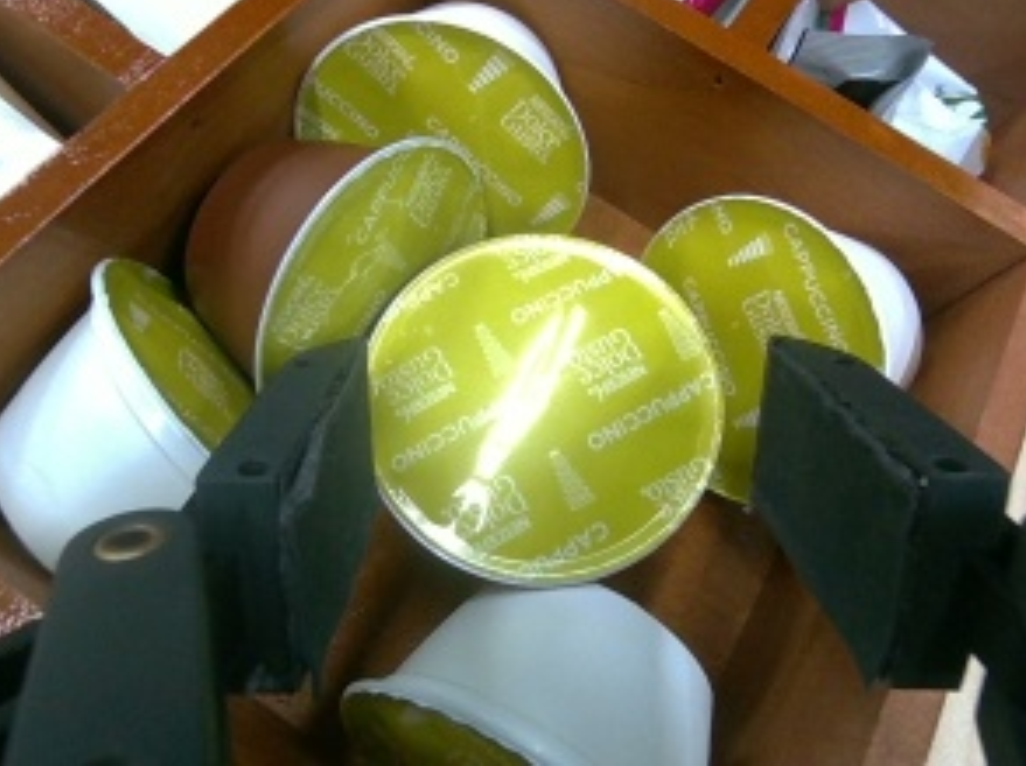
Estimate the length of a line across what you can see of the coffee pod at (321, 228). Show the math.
Real size ≈ 4.4 cm
Endpoints: (208, 321), (433, 137)
Size in pixels = √((433 − 208)² + (321 − 137)²) = 291 px
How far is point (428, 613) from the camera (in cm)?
13.1
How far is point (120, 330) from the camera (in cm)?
9.2
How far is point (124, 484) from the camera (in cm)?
9.1
